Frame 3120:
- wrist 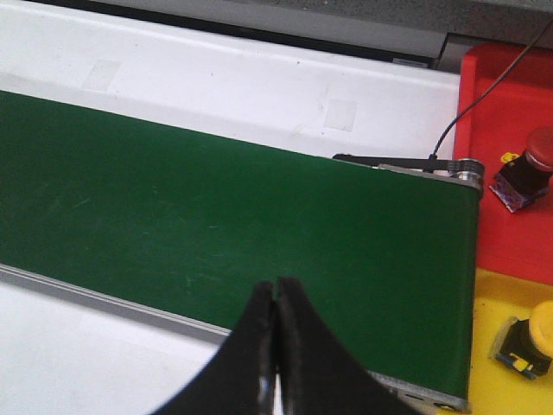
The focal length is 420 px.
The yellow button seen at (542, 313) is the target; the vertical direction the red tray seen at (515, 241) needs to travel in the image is down.
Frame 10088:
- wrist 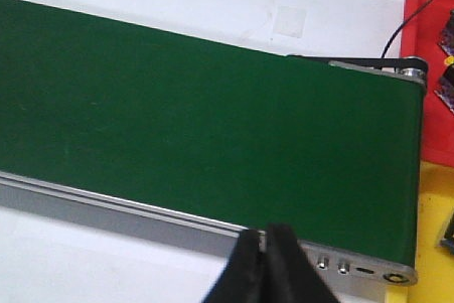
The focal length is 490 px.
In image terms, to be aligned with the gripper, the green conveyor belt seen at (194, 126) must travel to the right.
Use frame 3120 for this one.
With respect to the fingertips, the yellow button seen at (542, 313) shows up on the right side of the frame.
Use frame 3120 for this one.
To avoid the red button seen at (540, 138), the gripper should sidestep left.
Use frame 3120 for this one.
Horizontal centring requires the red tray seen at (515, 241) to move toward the left.
